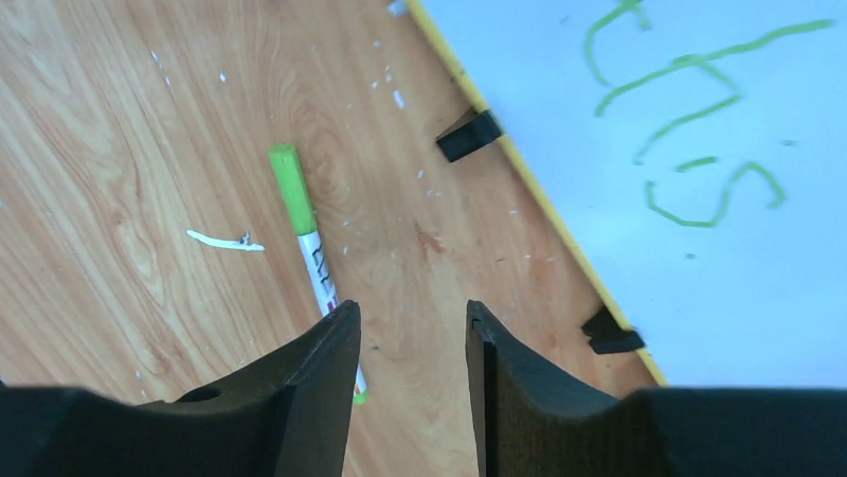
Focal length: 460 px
Q: how far left or right do the fingers have to go to be in line with the green cap at column 284, row 154
A: 5.9 cm left, more or less.
Q: Along the gripper's forward direction, how far do the fingertips have left to the green cap at column 284, row 154?
A: Around 8.0 cm forward.
